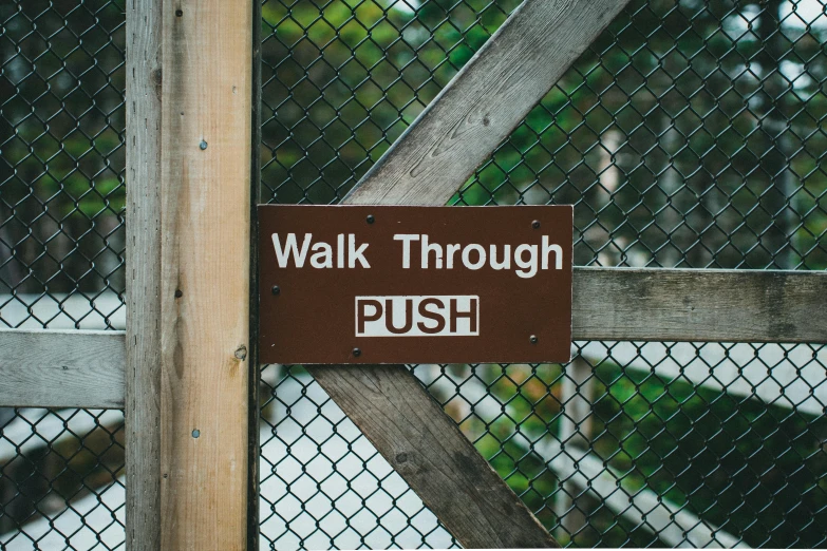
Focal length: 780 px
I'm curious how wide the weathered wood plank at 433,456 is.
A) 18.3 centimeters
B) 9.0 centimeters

B

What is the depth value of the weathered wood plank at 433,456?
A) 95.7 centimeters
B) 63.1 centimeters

A

